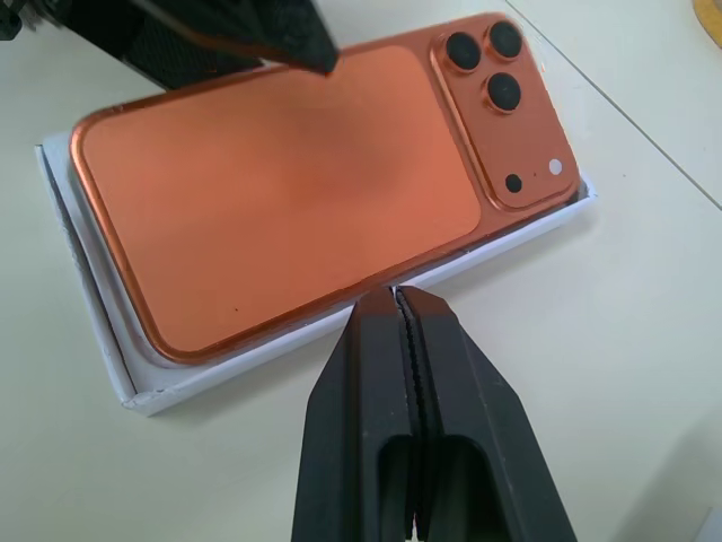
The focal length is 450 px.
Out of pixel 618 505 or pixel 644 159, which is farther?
pixel 644 159

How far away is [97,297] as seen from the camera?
0.134 meters

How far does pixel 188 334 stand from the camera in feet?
0.396

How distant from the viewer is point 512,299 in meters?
0.192

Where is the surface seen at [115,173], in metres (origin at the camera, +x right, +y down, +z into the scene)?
(-0.064, -0.026, 0.119)

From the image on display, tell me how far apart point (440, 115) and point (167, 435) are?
0.474ft

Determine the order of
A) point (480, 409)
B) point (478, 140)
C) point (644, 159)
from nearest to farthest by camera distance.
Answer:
point (480, 409)
point (478, 140)
point (644, 159)

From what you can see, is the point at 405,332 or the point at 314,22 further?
the point at 314,22

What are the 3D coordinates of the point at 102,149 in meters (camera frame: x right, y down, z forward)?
(-0.068, -0.033, 0.119)

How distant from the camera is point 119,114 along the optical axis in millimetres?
121

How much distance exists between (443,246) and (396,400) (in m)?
0.096

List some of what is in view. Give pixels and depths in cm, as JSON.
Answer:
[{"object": "box", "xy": [255, 356], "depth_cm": 13.7}]

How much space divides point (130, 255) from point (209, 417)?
67mm

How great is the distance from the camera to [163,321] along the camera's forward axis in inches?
4.69

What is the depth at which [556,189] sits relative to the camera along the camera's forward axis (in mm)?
174

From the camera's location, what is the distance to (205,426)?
0.153 meters

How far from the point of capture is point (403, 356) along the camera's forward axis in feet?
0.234

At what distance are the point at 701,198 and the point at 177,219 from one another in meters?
0.269
